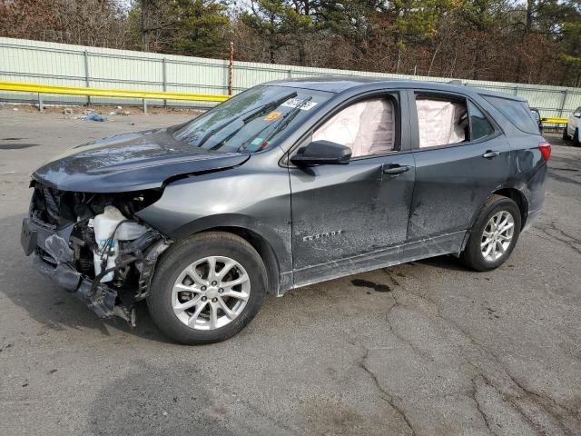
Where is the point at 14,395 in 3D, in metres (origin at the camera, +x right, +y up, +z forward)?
(-1.52, -0.98, 2.67)

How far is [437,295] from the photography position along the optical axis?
422 cm

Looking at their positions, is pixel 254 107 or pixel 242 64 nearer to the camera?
pixel 254 107

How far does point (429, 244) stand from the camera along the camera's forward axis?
4199 mm

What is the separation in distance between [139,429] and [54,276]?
123 centimetres

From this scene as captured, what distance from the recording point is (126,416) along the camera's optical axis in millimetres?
2564

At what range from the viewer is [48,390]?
8.97 feet

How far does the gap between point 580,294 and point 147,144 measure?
401 centimetres

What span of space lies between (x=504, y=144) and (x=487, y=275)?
1264 mm

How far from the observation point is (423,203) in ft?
13.1

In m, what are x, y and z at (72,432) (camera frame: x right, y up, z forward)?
(-1.09, -1.07, 2.42)

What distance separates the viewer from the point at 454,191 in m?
4.17

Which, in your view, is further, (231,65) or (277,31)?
(277,31)

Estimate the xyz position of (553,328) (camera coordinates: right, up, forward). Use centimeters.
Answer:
(204, -86, 377)

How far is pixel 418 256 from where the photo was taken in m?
4.18

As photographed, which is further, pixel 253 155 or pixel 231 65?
pixel 231 65

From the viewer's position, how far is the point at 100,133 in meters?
12.6

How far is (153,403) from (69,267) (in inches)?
41.7

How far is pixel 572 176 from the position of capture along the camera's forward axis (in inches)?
422

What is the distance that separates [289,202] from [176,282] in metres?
0.91

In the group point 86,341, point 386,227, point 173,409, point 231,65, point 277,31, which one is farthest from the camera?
point 277,31

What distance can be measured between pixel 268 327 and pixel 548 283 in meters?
2.85

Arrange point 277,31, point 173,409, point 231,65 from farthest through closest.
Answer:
point 277,31
point 231,65
point 173,409
